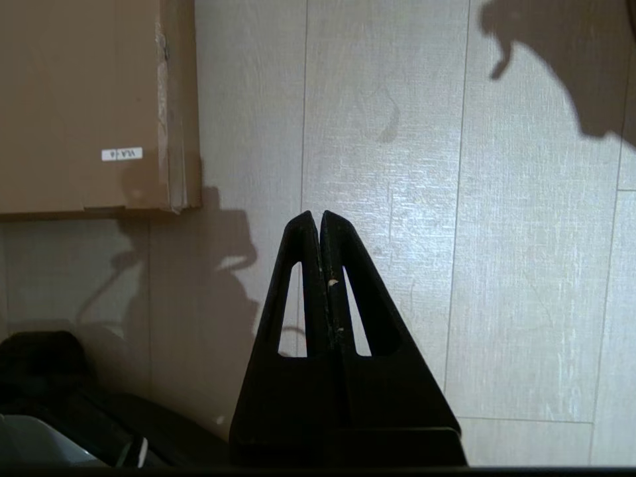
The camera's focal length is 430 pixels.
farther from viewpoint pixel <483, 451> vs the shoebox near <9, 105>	pixel <483, 451>
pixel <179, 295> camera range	23.2 in
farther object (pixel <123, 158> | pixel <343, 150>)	pixel <343, 150>
